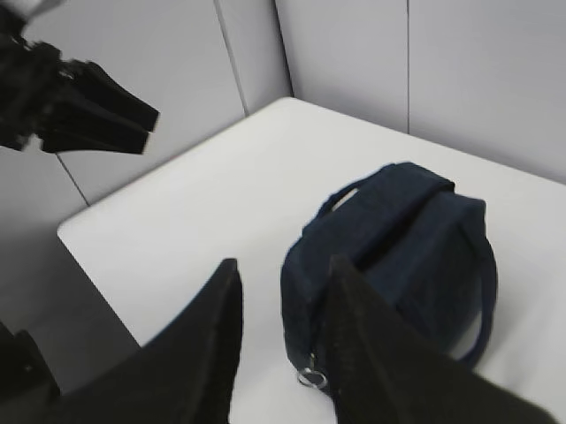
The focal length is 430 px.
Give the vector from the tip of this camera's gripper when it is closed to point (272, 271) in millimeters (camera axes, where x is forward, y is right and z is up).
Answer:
(518, -17, -86)

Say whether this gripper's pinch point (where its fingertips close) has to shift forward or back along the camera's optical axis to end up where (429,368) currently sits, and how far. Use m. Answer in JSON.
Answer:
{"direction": "back", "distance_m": 0.052}

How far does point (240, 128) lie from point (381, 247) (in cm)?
67.0

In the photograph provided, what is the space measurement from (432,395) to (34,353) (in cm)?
65.5

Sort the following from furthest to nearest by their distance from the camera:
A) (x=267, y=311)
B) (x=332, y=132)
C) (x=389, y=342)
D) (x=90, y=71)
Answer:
1. (x=332, y=132)
2. (x=267, y=311)
3. (x=90, y=71)
4. (x=389, y=342)

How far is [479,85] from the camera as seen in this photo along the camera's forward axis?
2.317 ft

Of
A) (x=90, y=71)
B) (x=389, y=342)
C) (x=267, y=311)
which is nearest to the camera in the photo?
(x=389, y=342)

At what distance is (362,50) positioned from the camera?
87.6 cm

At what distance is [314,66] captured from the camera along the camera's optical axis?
1033 mm

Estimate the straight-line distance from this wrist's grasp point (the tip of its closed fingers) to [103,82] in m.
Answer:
0.283

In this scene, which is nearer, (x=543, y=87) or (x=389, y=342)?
(x=389, y=342)

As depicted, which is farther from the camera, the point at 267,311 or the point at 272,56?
the point at 272,56

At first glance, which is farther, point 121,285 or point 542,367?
point 121,285

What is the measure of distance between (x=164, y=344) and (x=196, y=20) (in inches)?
35.33

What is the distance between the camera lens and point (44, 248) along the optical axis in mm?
839

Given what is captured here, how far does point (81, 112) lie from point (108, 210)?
0.567 meters

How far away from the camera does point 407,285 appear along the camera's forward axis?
13.83 inches

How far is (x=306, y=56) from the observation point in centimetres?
103.6

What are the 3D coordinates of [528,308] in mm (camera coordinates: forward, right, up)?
(508, 283, -131)

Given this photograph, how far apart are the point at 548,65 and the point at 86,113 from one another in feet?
1.944

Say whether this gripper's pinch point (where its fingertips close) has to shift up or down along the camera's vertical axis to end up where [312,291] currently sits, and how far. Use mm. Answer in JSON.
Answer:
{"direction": "down", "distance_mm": 55}

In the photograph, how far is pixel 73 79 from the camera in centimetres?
33.1

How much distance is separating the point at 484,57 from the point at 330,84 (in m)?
0.406

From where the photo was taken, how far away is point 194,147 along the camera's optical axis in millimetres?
983

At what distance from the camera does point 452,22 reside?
684 mm

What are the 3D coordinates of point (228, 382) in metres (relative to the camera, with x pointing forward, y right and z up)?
(0.100, -0.013, -0.043)

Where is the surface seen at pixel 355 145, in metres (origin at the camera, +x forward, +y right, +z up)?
(0.849, 0.139, 0.099)
